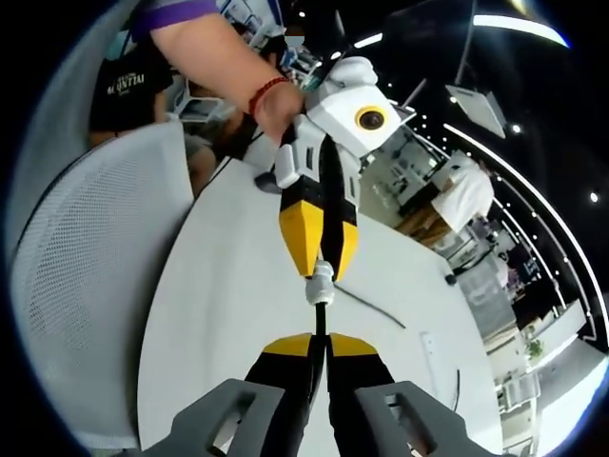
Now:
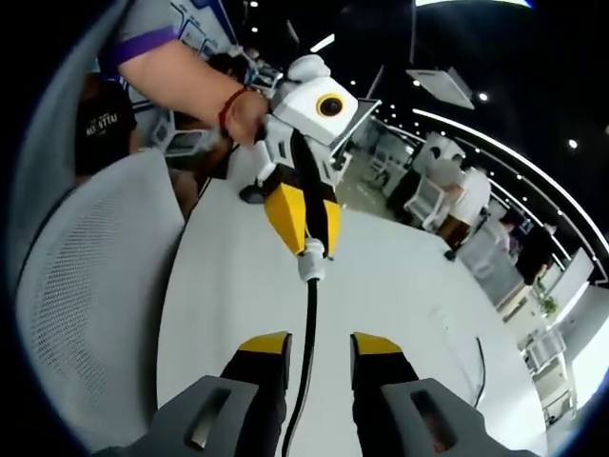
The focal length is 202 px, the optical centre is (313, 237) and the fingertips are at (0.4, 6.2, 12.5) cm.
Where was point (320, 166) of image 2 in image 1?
[346, 181]
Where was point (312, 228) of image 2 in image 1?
[325, 251]
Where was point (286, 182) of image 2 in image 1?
[308, 199]
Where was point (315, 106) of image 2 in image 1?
[354, 115]
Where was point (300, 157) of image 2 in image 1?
[327, 169]
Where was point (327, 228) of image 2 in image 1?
[341, 253]
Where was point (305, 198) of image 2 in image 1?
[325, 218]
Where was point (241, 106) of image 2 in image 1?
[274, 96]
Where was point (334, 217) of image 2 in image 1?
[350, 242]
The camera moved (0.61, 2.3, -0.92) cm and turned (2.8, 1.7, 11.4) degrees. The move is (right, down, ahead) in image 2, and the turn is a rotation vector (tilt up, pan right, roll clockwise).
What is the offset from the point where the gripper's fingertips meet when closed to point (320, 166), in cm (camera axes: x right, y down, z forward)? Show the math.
In image 1: (346, 181)
Lens distortion: too large to triangulate
Estimated depth ≈ 17.6 cm
Right of the camera ≈ 0.6 cm
Down from the camera ≈ -6.4 cm
From the fingertips = (right, down, depth) − fingertips = (0.6, -6.4, 17.6) − (0.4, 6.2, 12.5) = (0.2, -12.6, 5.1) cm
Between the fingers? no
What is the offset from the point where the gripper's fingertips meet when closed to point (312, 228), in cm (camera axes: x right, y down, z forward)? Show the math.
In image 1: (325, 251)
Lens distortion: small
Without the rotation = (325, 251) rotated by (-2.8, -1.7, -11.4) degrees = (323, 259)
Shift in y = 259 − 228 = 31 px
Pixels from centre = 259 − 237 = 22 px
Depth = (focal length × move down − pixels from centre × move ahead) / shift = (202 × 2.3 − 22 × (-0.92)) / 31 = (464.6 − (-20.24)) / 31 = 484.84 / 31 = 15.6 cm
Right of the camera = (x − centre x) × depth / focal length = (312 − 313) × 15.6 / 202 = -0.1 cm
Down from the camera = (y − centre y) × depth / focal length = (228 − 237) × 15.6 / 202 = -0.7 cm
From the fingertips = (right, down, depth) − fingertips = (-0.1, -0.7, 15.6) − (0.4, 6.2, 12.5) = (-0.5, -6.9, 3.1) cm
Between the fingers? no
